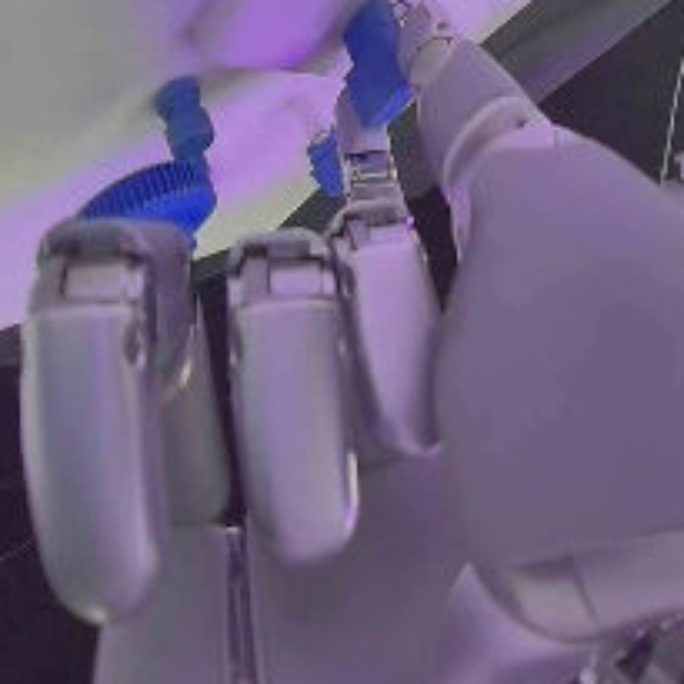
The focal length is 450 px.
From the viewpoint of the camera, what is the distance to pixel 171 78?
11.6 cm

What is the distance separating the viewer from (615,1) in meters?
0.278

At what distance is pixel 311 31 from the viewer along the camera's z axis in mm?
120

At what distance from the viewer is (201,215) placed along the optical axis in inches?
7.16

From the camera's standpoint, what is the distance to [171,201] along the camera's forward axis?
160 mm

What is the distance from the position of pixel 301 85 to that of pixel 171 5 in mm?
77

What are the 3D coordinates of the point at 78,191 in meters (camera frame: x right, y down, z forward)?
(-0.089, -0.033, 0.138)

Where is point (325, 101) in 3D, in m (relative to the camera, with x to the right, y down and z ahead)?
(-0.010, -0.082, 0.185)

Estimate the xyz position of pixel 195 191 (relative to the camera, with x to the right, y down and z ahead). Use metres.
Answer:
(-0.057, -0.042, 0.167)

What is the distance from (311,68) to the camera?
0.138 m

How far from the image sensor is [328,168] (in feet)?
0.710

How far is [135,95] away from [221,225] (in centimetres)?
15.0

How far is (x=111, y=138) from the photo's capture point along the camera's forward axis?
12.4 centimetres

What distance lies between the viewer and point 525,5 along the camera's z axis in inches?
7.50
